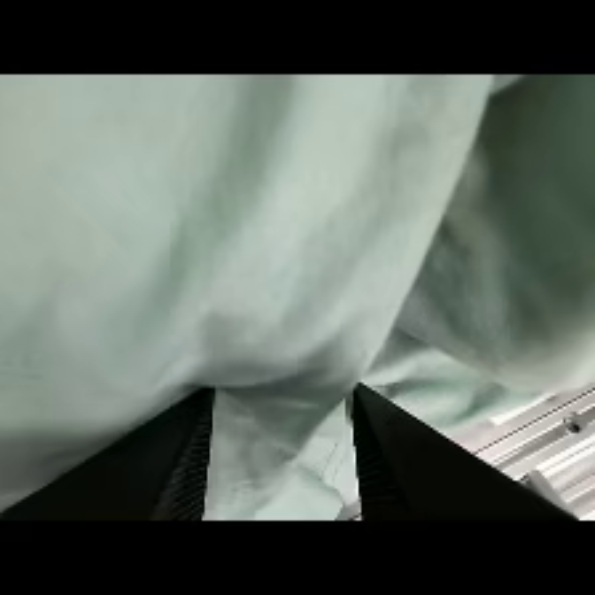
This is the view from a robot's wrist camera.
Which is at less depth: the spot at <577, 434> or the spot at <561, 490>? the spot at <577, 434>
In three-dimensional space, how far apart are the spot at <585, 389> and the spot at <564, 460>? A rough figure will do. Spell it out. thirty-seven millimetres
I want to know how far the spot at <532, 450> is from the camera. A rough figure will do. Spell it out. three hundred nine millimetres
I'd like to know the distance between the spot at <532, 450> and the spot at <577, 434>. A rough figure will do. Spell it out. twenty-three millimetres
